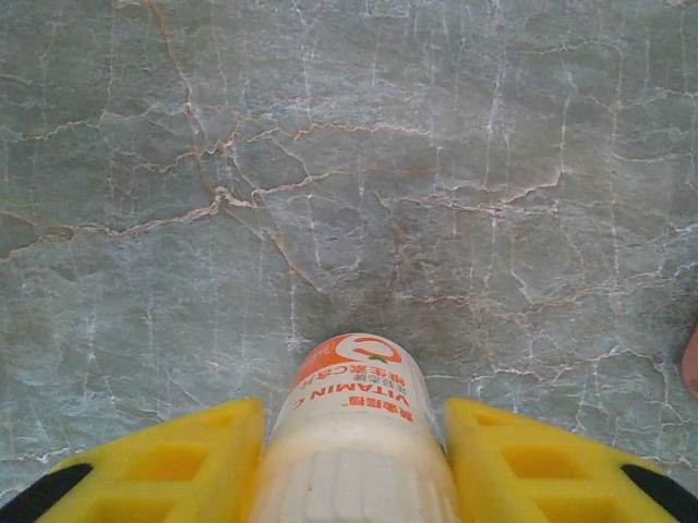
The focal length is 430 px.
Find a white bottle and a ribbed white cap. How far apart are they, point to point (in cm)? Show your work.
White bottle: pixel (354, 452), depth ≈ 7.0 cm
Ribbed white cap: pixel (338, 485), depth ≈ 6.4 cm
Difference across the image ≈ 0.3 cm
Depth difference = 7.0 - 6.4 = 0.6 cm
Distance = √(difference across the image² + depth difference²) = √(0.3² + 0.6²) = 0.7 cm
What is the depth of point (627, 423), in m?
0.14
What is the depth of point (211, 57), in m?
0.13
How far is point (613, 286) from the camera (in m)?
0.13
